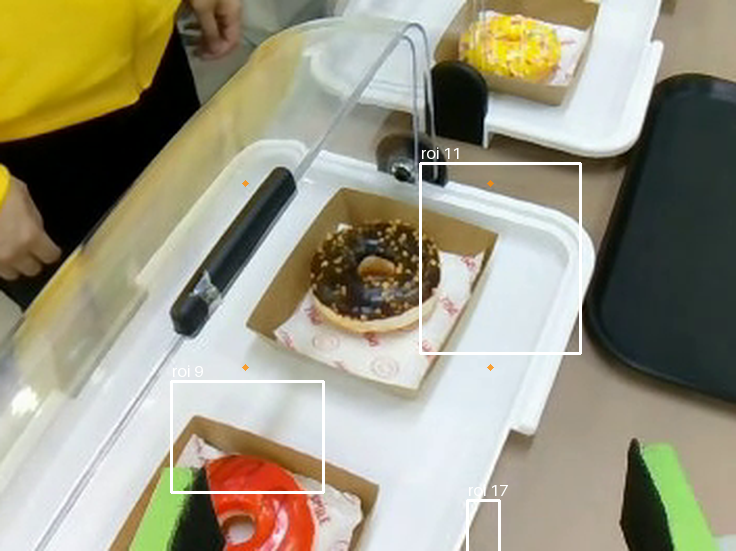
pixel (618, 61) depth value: 0.68 m
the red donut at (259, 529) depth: 0.41 m
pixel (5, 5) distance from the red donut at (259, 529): 0.42 m
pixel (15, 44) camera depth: 0.53 m
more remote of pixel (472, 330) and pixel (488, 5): pixel (488, 5)
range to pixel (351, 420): 0.49 m
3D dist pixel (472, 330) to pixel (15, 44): 0.42 m
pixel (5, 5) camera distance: 0.50 m
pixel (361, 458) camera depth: 0.47 m
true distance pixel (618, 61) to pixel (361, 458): 0.45 m
